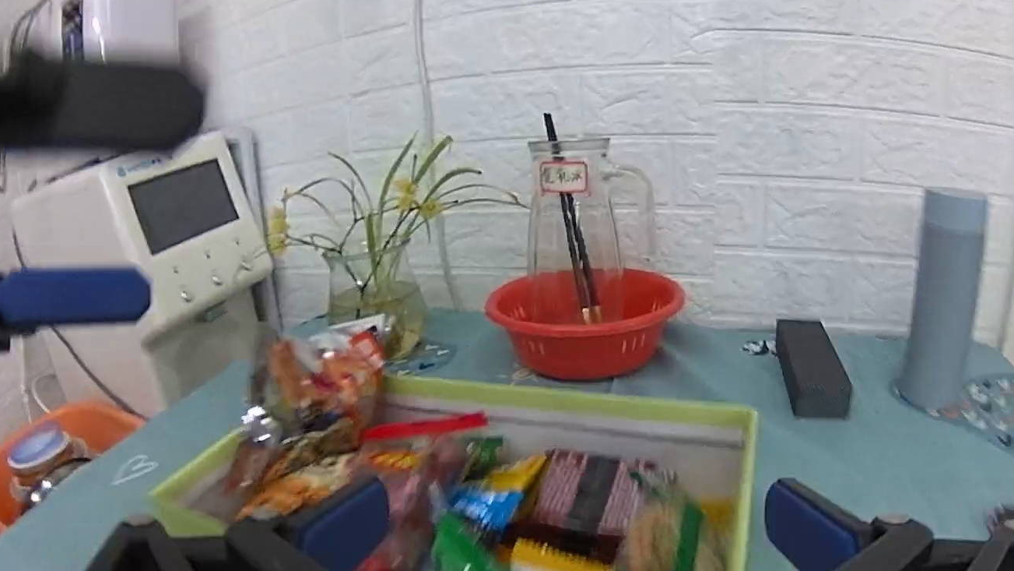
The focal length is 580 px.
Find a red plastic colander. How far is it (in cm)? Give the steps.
Position in the image: (574, 352)
Edge pixels: (507, 331), (667, 320)
Size in the image = sqrt((667 - 507)**2 + (331 - 320)**2) = 160 px
Real size ~ 13.8 cm
Distance = focal length * real size / size in the image = 580 * 13.8 / 160 = 50.0 cm
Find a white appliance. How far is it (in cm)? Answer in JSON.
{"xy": [177, 218], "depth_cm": 59.1}
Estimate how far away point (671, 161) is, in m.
0.581
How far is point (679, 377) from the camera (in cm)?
52.7
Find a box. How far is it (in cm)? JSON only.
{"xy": [704, 443], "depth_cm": 30.2}
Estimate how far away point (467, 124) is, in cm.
61.9
